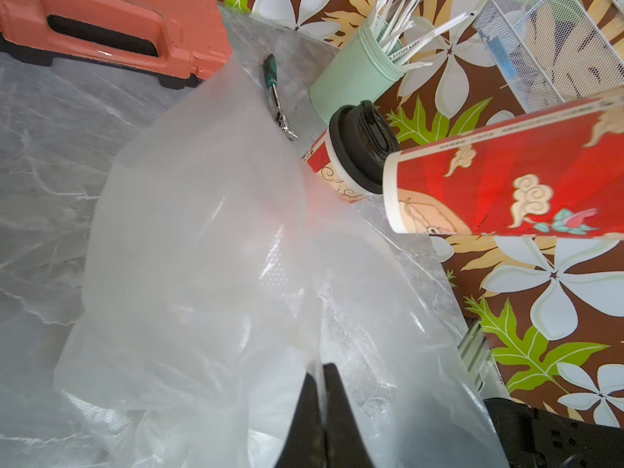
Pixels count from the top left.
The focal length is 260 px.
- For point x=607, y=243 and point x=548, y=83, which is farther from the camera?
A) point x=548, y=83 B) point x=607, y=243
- B
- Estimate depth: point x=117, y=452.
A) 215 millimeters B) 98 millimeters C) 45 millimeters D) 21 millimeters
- A
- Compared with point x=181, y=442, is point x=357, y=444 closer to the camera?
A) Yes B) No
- A
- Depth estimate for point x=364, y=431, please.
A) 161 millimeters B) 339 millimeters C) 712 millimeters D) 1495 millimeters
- B
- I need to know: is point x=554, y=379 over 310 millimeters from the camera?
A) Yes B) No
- A
